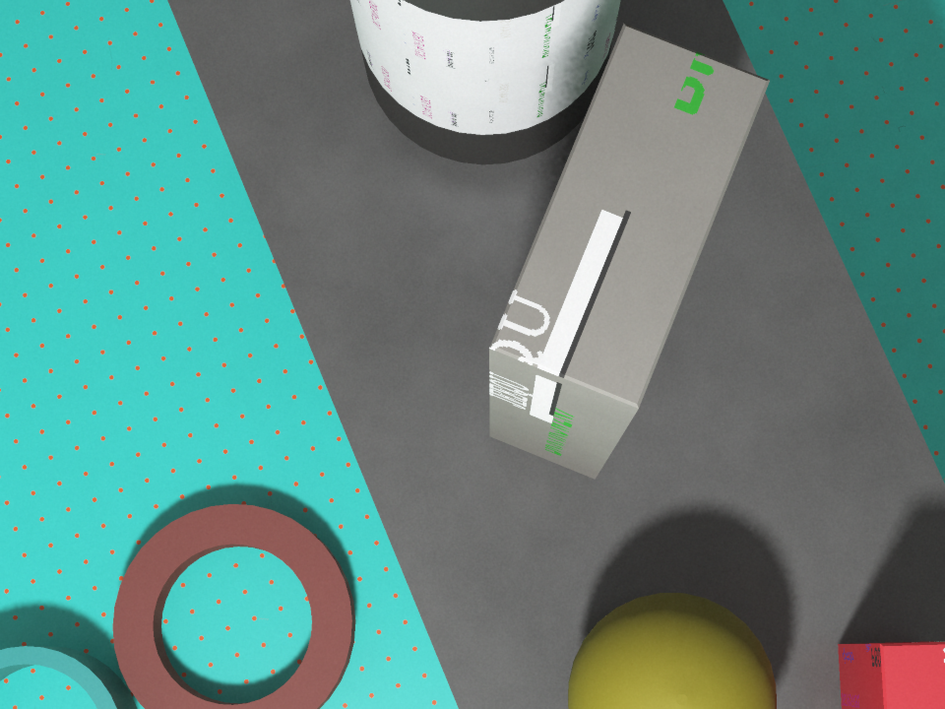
The distance between the lens and the spot at x=141, y=568 is 91 cm.
The distance between the lens and the spot at x=670, y=10 is 68 cm.
The distance between the lens and the box at x=617, y=249 is 46 cm.
The distance between the lens and the spot at x=398, y=567 is 93 cm.
The distance between the lens and the spot at x=372, y=22 is 56 cm.
The distance between the lens and the spot at x=158, y=696 is 90 cm.
Measured from the camera, the spot at x=234, y=653 is 92 cm away.
